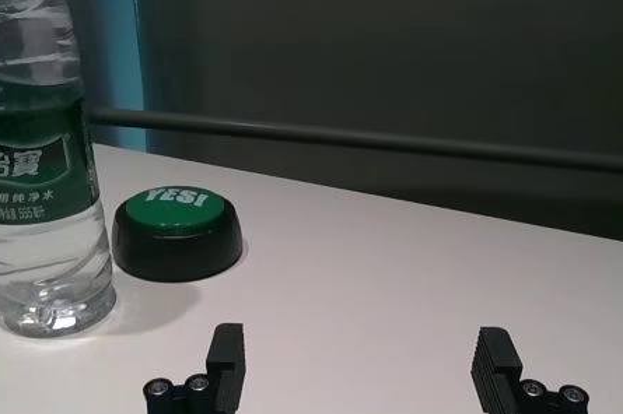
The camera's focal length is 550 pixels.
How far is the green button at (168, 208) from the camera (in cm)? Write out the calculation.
True span ≈ 6.0 cm
Edge pixels: (126, 208), (223, 208)
Apparent span = 223 − 126 = 97 px
Distance = focal length × true span ÷ apparent span = 550 × 6.0 ÷ 97 = 34.0 cm
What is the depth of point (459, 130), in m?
0.808
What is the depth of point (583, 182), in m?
0.772
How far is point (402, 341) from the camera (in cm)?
30.4
